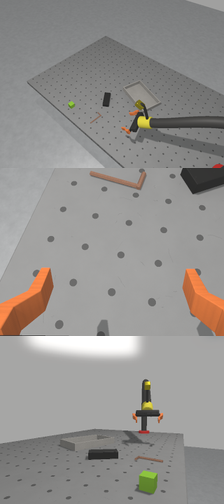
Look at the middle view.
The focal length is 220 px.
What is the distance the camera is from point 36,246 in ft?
1.021

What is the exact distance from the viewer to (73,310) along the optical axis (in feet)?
0.918

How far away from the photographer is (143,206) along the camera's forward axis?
330 millimetres

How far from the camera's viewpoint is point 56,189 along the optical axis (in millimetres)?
346

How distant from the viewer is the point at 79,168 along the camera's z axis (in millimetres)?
361

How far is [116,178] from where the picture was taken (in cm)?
34.2

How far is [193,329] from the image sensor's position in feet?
0.879
